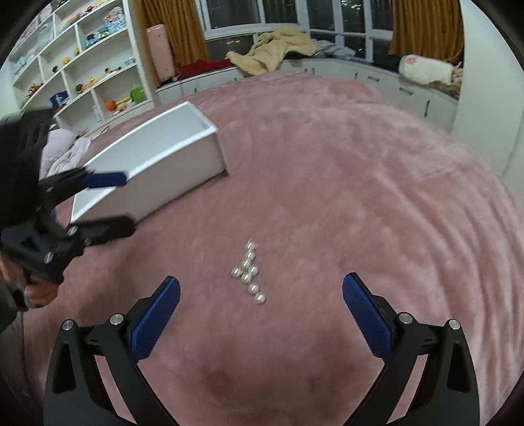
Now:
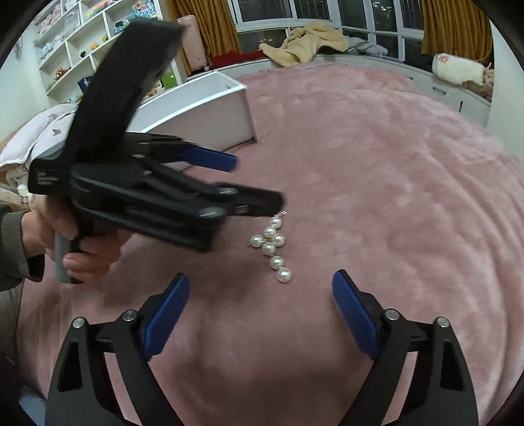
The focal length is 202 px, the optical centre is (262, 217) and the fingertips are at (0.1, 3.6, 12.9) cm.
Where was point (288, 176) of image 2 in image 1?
[258, 211]
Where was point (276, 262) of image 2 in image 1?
[253, 289]
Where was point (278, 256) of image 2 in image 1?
[254, 283]
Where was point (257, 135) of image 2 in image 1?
[228, 168]
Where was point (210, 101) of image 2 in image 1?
[184, 147]
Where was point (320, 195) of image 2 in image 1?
[285, 227]
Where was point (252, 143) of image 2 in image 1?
[224, 176]
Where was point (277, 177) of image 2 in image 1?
[249, 212]
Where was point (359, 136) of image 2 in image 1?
[320, 164]
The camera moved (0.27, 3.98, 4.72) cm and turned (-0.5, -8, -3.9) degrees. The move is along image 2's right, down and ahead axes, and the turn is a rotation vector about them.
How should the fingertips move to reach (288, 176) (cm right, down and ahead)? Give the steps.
In image 1: (258, 211)
Lens distortion: small
Corrected for the turn = (258, 211) rotated by (0.5, 8, 3.9) degrees = (287, 210)
Parallax in y = 210 − 176 = 34 px
Pixels from centre = 210 − 217 = -7 px
Depth = (focal length × move down − pixels from centre × move ahead) / parallax = (202 × 3.98 − (-7) × 4.72) / 34 = (803.96 − (-33.04)) / 34 = 837 / 34 = 24.6 cm
Right of the camera = (x − centre x) × depth / focal length = (288 − 262) × 24.6 / 202 = 3.2 cm
Down from the camera = (y − centre y) × depth / focal length = (176 − 217) × 24.6 / 202 = -5.0 cm
From the fingertips = (right, down, depth) − fingertips = (3.2, -5.0, 24.6) − (0.1, 3.6, 12.9) = (3.1, -8.6, 11.7) cm
Between the fingers? no
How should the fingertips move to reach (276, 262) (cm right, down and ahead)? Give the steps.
In image 1: (253, 289)
Lens distortion: too large to triangulate
Depth by eye ≈ 16.4 cm
Right of the camera = (x − centre x) × depth / focal length = (276 − 262) × 16.4 / 202 = 1.1 cm
Down from the camera = (y − centre y) × depth / focal length = (262 − 217) × 16.4 / 202 = 3.7 cm
From the fingertips = (right, down, depth) − fingertips = (1.1, 3.7, 16.4) − (0.1, 3.6, 12.9) = (1.0, 0.1, 3.5) cm
Between the fingers? no
